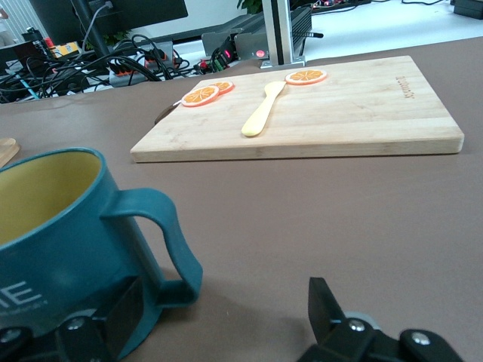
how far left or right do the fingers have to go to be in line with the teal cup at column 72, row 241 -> Left by 2.1 in
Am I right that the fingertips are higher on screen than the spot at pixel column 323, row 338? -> Yes
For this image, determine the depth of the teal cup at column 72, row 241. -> 4.3 in
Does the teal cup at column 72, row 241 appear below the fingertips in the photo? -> No
